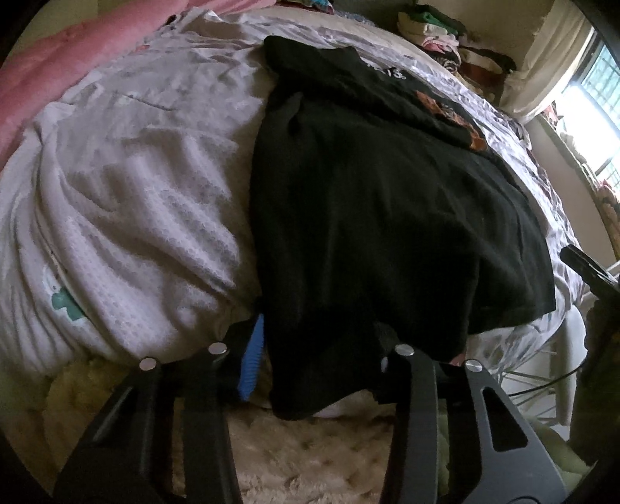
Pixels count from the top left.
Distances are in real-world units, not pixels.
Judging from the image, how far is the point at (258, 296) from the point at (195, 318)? 0.034m
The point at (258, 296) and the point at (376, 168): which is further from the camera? the point at (376, 168)
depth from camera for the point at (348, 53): 0.306m
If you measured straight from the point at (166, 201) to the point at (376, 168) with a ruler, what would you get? 0.141m
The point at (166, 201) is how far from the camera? 0.112m
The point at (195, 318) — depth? 0.103m
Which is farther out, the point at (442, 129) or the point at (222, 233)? the point at (442, 129)
